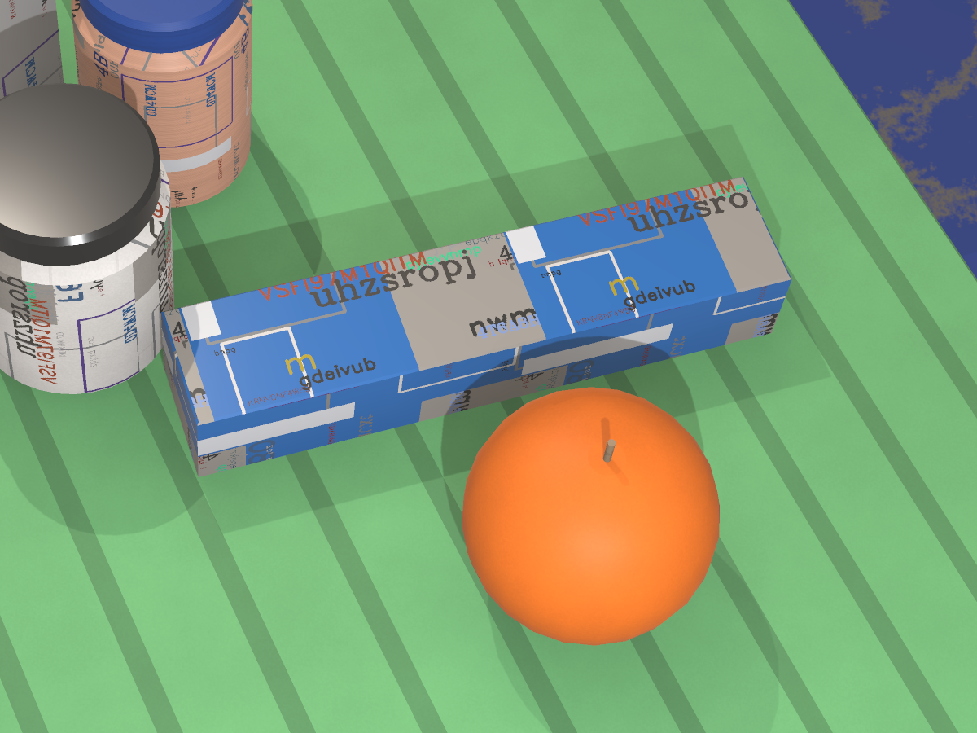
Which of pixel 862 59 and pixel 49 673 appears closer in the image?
pixel 49 673

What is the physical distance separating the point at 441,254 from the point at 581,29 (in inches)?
5.83

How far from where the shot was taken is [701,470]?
73.6 cm

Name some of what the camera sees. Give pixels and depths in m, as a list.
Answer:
- jar (81, 239): 0.723 m

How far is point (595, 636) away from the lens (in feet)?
2.41

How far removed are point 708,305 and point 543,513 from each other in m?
0.13

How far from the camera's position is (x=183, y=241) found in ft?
2.75

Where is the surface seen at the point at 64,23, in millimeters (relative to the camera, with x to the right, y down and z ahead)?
(-160, -129, 882)

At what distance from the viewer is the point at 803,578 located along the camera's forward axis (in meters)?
0.79

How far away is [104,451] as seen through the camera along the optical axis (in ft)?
2.59

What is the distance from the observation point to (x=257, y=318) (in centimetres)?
78.0

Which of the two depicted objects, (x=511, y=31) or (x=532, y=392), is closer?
(x=532, y=392)

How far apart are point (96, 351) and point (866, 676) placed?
0.28 metres

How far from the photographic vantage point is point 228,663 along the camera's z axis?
75.6 centimetres

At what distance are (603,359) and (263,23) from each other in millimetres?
196

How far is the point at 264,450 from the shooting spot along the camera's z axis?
788mm

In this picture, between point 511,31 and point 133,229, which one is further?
point 511,31

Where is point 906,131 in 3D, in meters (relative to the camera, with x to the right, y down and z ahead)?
(0.330, -0.186, 1.849)
